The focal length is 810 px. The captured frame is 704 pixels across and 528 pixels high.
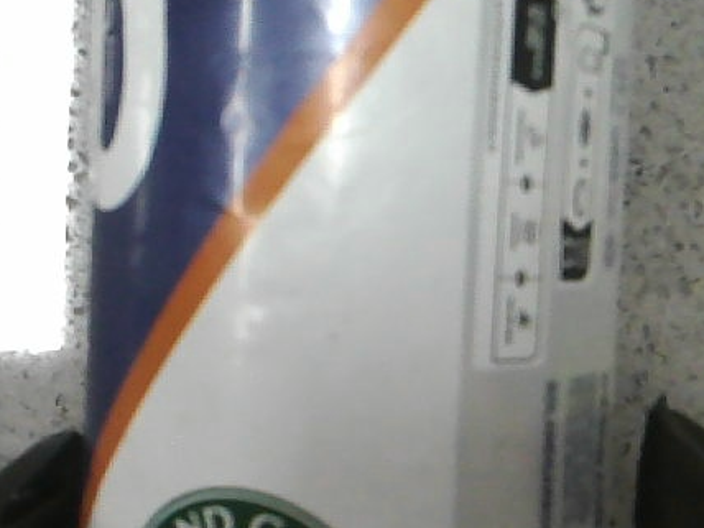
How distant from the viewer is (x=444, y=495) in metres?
0.080

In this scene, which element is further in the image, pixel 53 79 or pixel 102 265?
pixel 53 79

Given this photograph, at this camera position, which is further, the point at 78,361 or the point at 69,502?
the point at 78,361

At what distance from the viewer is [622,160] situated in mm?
94

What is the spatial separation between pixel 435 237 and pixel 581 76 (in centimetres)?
2.4

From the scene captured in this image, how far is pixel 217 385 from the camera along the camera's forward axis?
78 mm

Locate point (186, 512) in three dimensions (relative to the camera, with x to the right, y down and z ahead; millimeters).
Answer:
(-16, 24, 80)

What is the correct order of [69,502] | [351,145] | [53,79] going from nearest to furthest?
1. [351,145]
2. [69,502]
3. [53,79]

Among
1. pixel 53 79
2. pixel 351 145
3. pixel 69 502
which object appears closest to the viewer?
pixel 351 145

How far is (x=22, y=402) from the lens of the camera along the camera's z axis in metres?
0.148

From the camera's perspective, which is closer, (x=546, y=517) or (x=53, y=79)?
(x=546, y=517)

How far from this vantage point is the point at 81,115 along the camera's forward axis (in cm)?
14.7

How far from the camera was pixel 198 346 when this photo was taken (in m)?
0.078

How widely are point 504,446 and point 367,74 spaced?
0.129ft

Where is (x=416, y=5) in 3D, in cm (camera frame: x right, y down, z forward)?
(0.6, -2.4, 7.5)

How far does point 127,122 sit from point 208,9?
14mm

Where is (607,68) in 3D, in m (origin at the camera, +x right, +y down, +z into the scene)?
(0.028, -0.021, 0.088)

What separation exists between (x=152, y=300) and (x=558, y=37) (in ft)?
0.159

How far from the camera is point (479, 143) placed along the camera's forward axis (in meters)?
0.078

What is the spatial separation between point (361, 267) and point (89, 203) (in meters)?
0.087

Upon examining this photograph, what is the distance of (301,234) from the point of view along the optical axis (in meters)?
0.076

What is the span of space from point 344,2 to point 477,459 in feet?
0.151

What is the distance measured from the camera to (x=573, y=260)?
8.6cm
